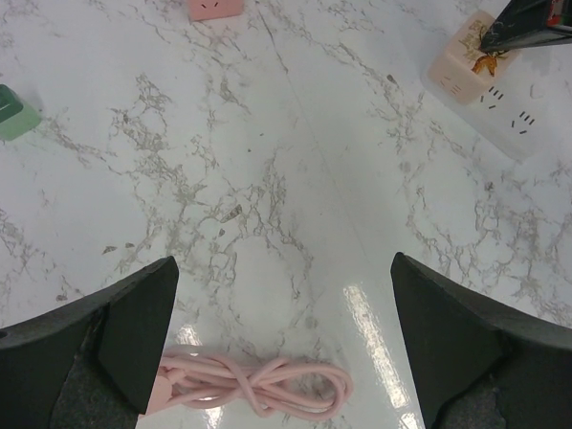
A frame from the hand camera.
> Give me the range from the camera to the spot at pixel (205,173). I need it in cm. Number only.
39.3
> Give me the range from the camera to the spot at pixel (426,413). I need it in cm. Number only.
11.2
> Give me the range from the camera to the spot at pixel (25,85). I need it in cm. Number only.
40.1
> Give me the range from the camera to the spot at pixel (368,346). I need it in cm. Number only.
36.8
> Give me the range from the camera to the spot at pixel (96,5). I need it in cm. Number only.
42.7
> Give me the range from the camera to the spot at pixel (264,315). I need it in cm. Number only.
36.8
